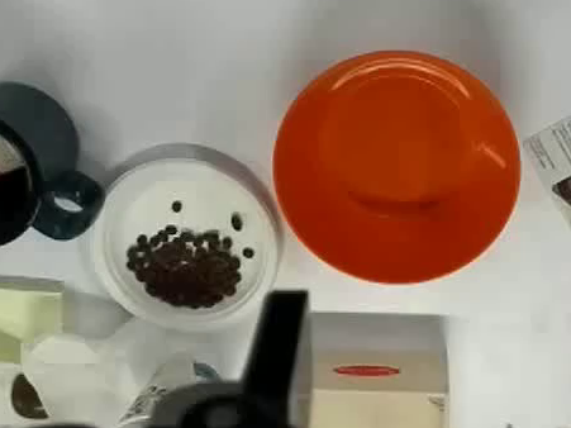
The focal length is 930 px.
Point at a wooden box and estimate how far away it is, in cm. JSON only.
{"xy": [386, 377], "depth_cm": 73.5}
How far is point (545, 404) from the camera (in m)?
0.80
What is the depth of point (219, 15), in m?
0.66
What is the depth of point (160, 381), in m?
0.76
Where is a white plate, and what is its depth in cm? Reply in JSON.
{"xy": [144, 203], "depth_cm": 73.2}
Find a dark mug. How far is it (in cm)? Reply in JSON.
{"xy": [42, 131], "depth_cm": 65.6}
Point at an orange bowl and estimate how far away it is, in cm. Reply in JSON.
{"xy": [399, 166], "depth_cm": 70.1}
